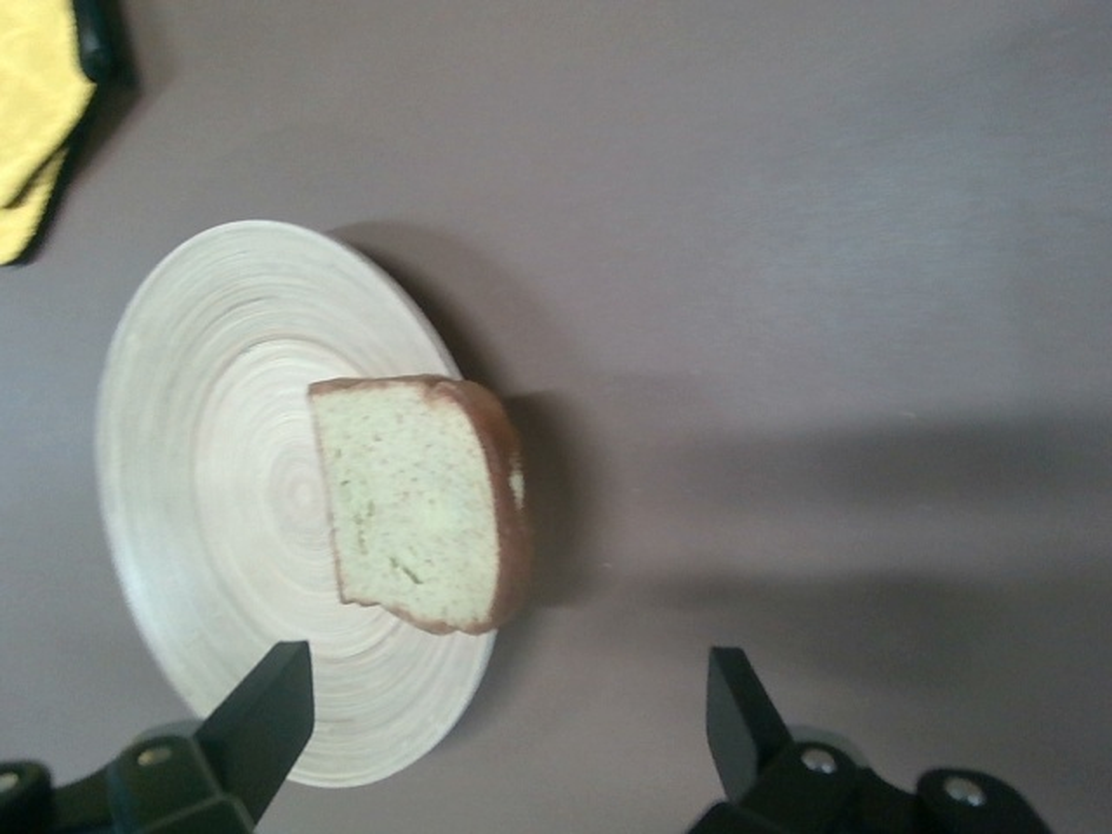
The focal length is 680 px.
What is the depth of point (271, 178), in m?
0.38
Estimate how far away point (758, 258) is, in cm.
26.2
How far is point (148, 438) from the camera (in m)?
0.41
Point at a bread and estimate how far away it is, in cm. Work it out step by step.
Pixel: (417, 504)
Edges: (407, 375), (447, 633)
Size in the image = sqrt((447 - 407)**2 + (633 - 375)**2) = 261 px
Actual size ~ 10.8 cm
Distance = focal length * actual size / size in the image = 680 * 10.8 / 261 = 28.1 cm
